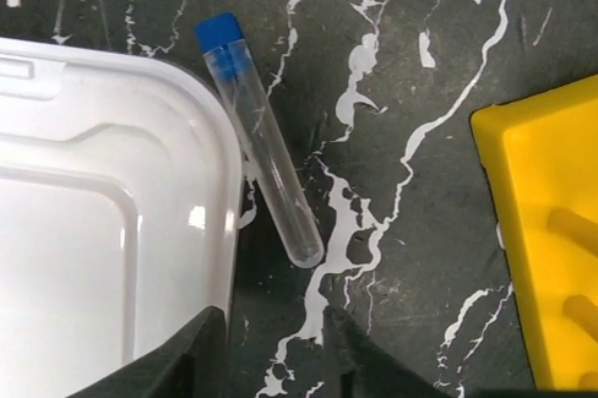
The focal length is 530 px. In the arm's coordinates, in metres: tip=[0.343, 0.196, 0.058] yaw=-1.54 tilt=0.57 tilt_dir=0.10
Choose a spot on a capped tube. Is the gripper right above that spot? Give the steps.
Capped tube: pixel (262, 140)
Where the gripper would land: (280, 267)
Offset right in the image ≈ -0.005 m
Offset up in the image ≈ 0.045 m
Image right, in the arm's axes = (cos(yaw), sin(yaw)) = (cos(-1.54), sin(-1.54)) = (0.031, -1.000)
Image up, in the arm's axes = (-sin(yaw), cos(yaw)) = (1.000, 0.031)
Move = offset right × image right + offset up × image up = -0.005 × (0.031, -1.000) + 0.045 × (1.000, 0.031) = (0.045, 0.006) m
New position = tip + move = (0.343, 0.196) + (0.045, 0.006) = (0.388, 0.202) m
Distance to move = √(0.045² + 0.006²) = 0.045 m
Lined up (within 0.02 m)? 0.045 ≥ 0.02, so no
